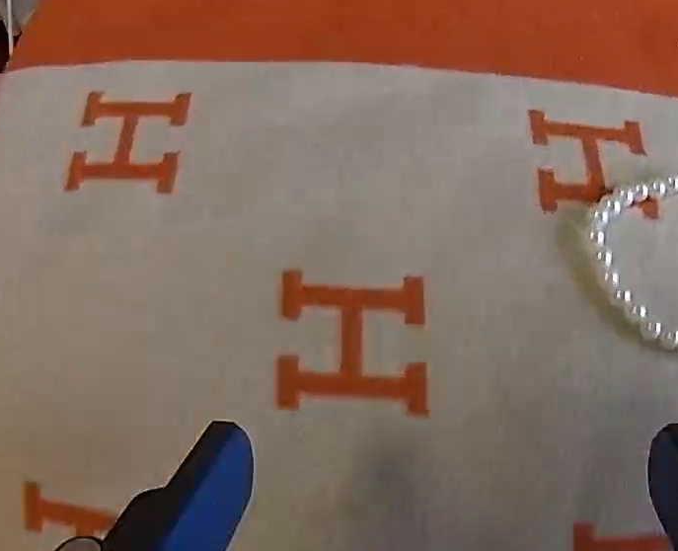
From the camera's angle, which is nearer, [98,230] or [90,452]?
[90,452]

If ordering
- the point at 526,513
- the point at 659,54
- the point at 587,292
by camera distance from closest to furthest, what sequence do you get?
1. the point at 526,513
2. the point at 587,292
3. the point at 659,54

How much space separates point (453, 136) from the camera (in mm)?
209

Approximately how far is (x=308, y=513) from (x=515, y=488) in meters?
0.061

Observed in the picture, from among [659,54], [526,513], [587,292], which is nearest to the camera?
[526,513]

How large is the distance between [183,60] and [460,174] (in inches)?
4.73

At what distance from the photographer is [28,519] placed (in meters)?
0.169

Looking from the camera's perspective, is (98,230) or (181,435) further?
(98,230)

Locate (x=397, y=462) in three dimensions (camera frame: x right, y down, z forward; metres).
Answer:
(0.016, 0.055, 0.171)

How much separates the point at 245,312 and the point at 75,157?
3.74 inches

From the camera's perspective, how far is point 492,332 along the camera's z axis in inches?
7.22

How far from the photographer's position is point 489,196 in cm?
20.0

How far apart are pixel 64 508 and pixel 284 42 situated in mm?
187

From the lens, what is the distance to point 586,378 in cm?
17.6

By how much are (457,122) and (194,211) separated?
0.098m

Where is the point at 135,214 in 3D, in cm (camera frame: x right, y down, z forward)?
(-7.2, -2.1, 20.5)

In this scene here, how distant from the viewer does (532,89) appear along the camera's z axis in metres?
0.216

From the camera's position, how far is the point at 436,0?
0.234 metres

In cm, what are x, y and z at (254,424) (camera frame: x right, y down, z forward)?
(-2.6, 4.4, 17.8)

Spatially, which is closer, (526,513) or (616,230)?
(526,513)

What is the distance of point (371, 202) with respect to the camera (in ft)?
0.660

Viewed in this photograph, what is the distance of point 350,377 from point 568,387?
0.067 meters

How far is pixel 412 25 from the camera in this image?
9.05 inches
